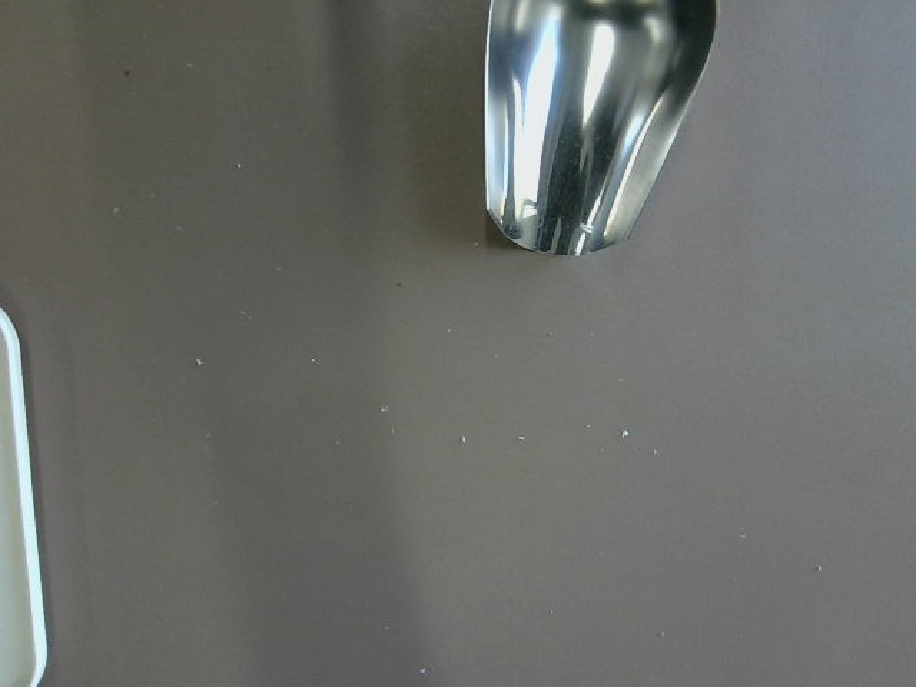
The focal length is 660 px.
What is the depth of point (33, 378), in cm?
33.4
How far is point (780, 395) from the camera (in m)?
0.334
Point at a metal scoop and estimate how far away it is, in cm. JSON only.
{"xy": [594, 116], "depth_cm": 30.4}
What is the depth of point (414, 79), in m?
0.323
